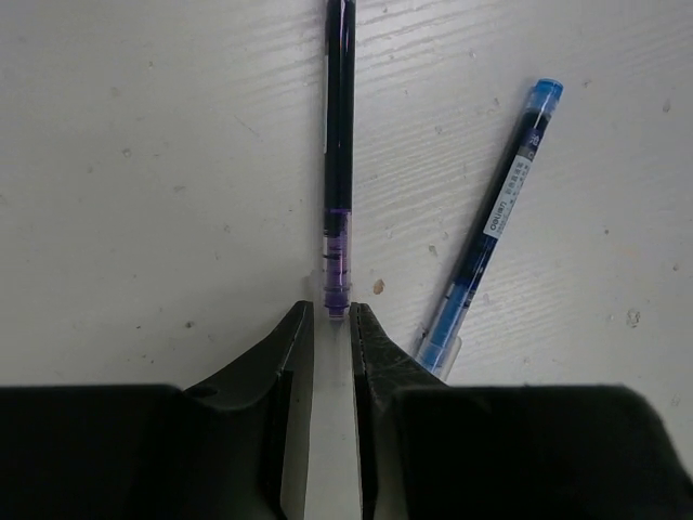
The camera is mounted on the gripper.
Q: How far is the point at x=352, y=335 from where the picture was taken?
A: 4.7 inches
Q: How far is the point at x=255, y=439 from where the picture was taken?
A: 2.1 inches
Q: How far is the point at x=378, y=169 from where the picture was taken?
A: 5.9 inches
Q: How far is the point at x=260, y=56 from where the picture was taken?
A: 5.5 inches
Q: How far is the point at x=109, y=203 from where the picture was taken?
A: 5.6 inches
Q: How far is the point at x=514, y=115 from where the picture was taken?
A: 6.0 inches
